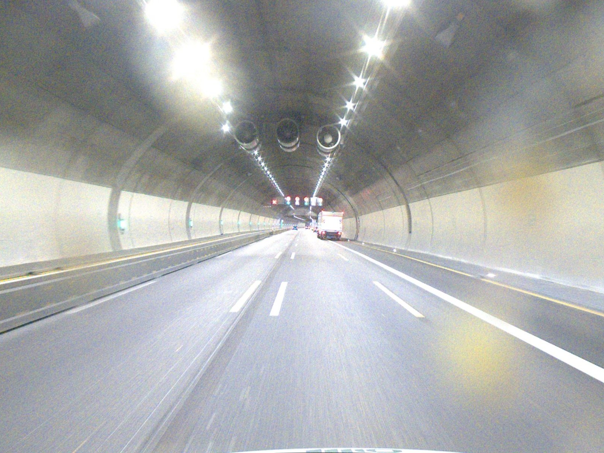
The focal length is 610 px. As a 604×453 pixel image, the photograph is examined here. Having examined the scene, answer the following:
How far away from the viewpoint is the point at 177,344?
784cm

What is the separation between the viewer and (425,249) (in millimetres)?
35053

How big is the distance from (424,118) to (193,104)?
37.9 feet

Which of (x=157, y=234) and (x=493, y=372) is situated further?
(x=157, y=234)

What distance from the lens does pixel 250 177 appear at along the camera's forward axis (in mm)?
71333

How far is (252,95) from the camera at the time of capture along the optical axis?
32.3 meters

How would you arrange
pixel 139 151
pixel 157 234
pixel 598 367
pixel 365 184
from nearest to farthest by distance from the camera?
1. pixel 598 367
2. pixel 139 151
3. pixel 157 234
4. pixel 365 184

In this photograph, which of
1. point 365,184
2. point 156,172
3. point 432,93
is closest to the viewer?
point 432,93

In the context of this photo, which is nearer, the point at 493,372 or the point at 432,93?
the point at 493,372

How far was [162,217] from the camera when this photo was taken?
137ft

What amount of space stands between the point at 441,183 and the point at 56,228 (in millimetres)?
17570

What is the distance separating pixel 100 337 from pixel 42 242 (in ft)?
51.5

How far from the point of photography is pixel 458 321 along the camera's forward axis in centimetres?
981

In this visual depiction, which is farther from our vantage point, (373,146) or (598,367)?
(373,146)

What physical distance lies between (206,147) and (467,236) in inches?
815

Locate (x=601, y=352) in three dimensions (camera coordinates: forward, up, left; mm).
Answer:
(7497, -1493, -3742)

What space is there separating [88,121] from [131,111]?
2.82 metres

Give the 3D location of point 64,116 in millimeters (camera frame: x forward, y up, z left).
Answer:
(20853, 3555, 8029)

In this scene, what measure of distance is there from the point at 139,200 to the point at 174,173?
205 inches

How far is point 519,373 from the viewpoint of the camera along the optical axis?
21.0 ft

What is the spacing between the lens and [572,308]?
1147 cm

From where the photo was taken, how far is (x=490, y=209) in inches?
922

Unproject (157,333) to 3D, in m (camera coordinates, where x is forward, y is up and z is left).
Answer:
(8.56, -1.43, 2.01)
